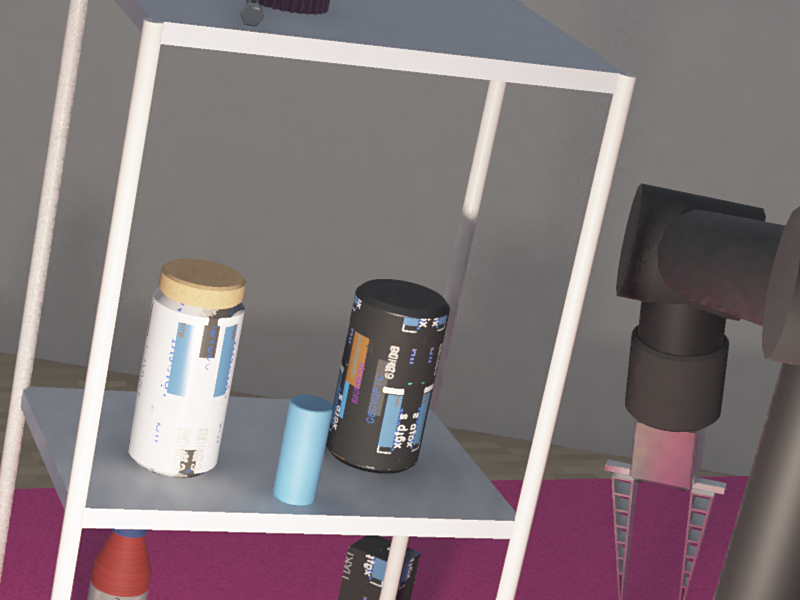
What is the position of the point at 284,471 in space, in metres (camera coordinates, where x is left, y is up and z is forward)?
(0.075, -0.112, 1.459)

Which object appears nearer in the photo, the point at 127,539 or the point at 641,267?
the point at 641,267

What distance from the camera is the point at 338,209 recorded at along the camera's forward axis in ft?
13.34

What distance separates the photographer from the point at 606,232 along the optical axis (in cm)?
409.9

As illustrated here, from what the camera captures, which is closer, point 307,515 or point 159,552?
point 307,515

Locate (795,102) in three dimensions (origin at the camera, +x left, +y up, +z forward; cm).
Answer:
(-71.3, 35.6, 403.0)

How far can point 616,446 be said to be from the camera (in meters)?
4.24

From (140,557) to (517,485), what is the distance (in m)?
0.70

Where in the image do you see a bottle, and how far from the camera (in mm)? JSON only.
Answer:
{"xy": [121, 567], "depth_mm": 1801}

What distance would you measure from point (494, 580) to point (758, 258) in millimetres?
897

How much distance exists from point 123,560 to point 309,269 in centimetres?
231.8

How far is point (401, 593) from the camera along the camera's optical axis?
1.79 metres

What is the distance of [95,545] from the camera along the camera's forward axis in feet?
6.85

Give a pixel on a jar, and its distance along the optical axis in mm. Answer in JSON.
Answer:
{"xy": [187, 368], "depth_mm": 1437}

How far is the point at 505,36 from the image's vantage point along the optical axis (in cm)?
144.9

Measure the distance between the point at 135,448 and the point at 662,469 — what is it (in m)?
0.46

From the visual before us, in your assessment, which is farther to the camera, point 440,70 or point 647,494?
point 647,494

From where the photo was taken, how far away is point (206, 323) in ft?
4.69

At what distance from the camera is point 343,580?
1791mm
